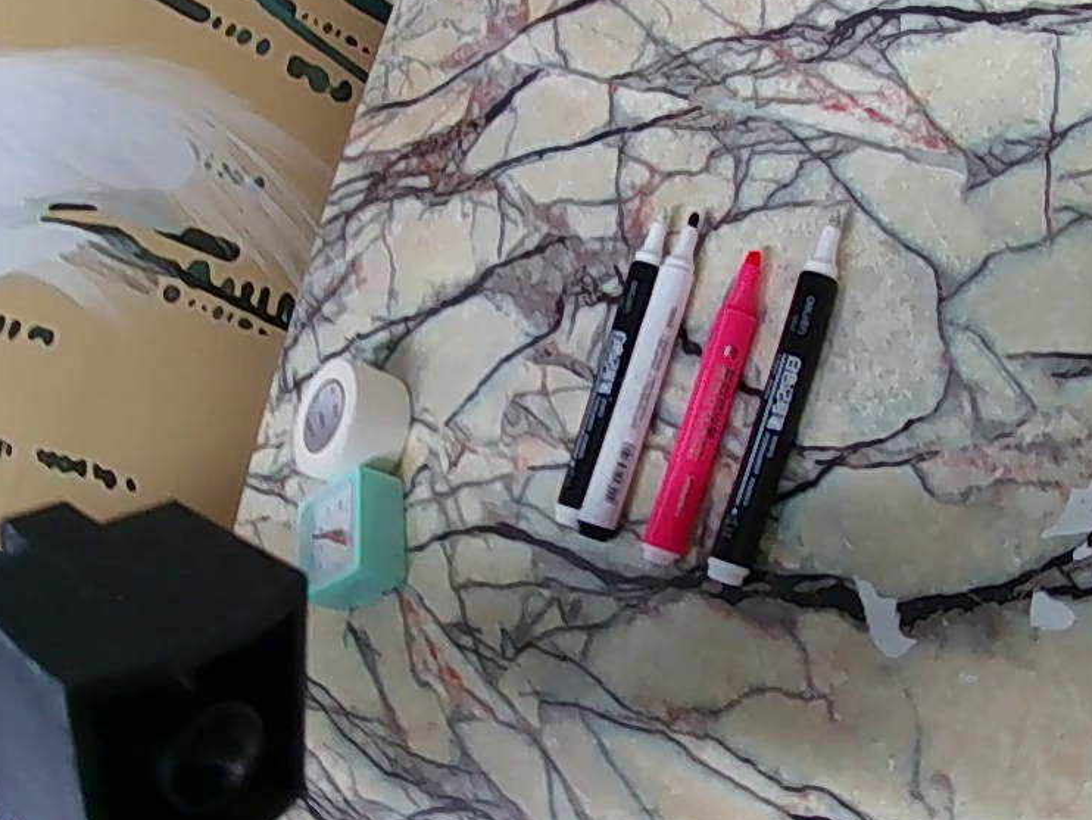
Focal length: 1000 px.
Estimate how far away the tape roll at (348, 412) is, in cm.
53.0
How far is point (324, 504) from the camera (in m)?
0.51
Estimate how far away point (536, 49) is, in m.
0.56
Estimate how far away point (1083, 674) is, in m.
0.23
